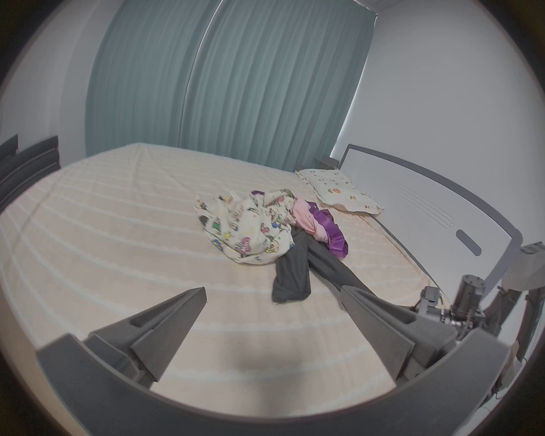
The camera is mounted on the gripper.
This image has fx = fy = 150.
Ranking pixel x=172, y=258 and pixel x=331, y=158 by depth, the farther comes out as pixel x=331, y=158.
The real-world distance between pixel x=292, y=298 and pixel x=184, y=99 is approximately 182.6 cm.
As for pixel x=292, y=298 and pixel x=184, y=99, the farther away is pixel x=184, y=99.
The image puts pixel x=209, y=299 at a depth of 23.3 cm.
